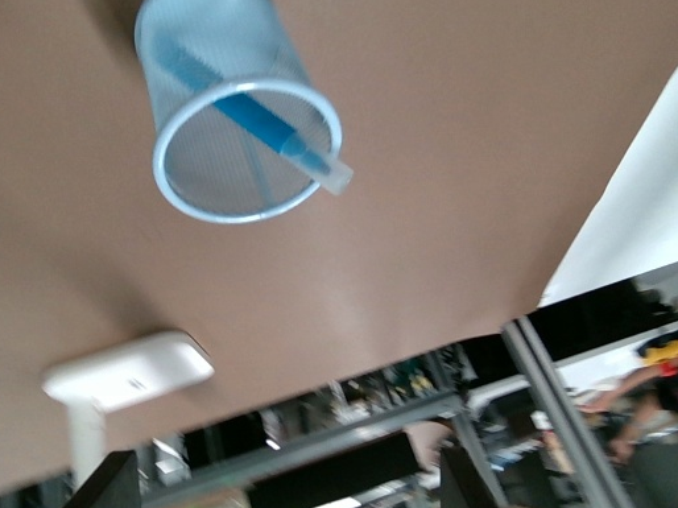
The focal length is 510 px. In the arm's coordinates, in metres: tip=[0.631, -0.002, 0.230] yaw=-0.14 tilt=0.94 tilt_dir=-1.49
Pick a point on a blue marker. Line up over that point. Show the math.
Blue marker: pixel (244, 114)
Where the gripper would land: (179, 38)
Offset right in the picture ≈ 0.021 m
Offset up in the picture ≈ -0.001 m
Picture right, in the arm's axes = (cos(yaw), sin(yaw)) = (cos(-0.14), sin(-0.14)) = (0.990, -0.140)
Picture up, in the arm's axes = (-sin(yaw), cos(yaw)) = (0.140, 0.990)
Move = offset right × picture right + offset up × picture up = 0.021 × (0.990, -0.140) + (-0.001) × (0.140, 0.990) = (0.021, -0.004) m
Target = tip + move = (0.631, -0.002) + (0.021, -0.004) = (0.652, -0.006) m
Distance to move = √(0.021² + (-0.004)²) = 0.021 m
Already lined up (within 0.02 m)? 0.021 ≥ 0.02, so no
